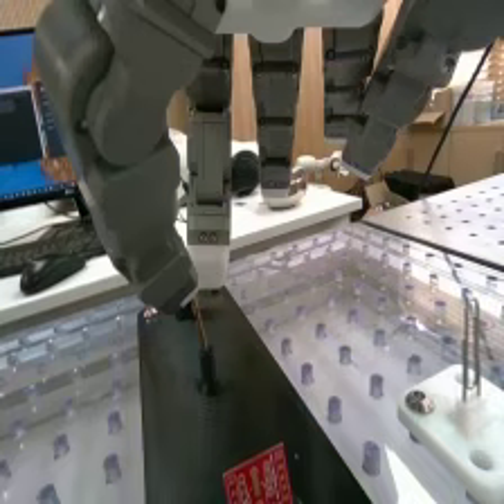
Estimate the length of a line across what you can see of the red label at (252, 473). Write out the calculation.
Physical span ≈ 2.0 cm
Opposite edges: (223, 473), (289, 473)
Apparent span = 289 - 223 = 66 px
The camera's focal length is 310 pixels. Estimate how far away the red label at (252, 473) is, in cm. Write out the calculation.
Depth = focal length · physical span / apparent span = 310 · 2.0 / 66 = 9.4 cm
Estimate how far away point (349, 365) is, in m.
0.164
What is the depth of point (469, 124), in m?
2.359
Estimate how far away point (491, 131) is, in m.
2.253
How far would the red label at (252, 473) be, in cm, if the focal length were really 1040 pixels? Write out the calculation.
Depth = focal length · physical span / apparent span = 1040 · 2.0 / 66 = 31.5 cm
